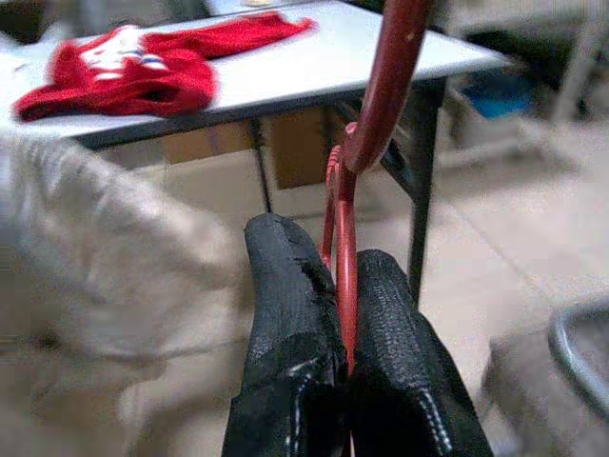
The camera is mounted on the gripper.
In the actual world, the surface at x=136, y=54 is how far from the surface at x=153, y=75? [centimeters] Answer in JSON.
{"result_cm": 4.7}
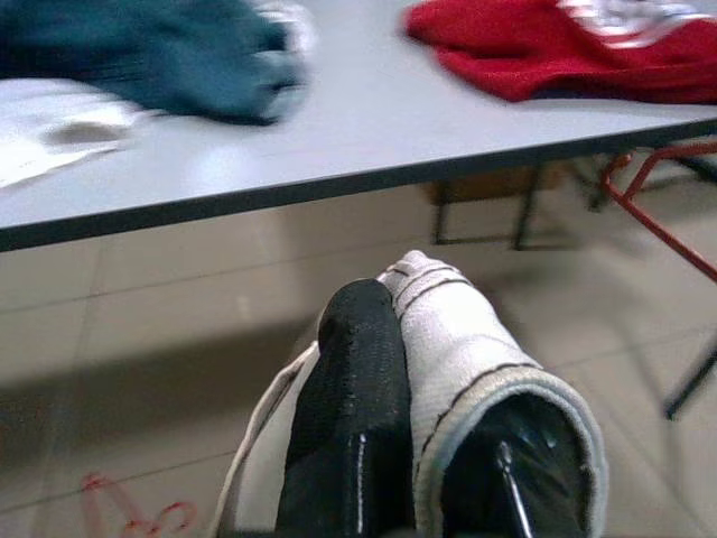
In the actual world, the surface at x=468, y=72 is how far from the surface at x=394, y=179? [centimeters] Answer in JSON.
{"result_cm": 20.3}
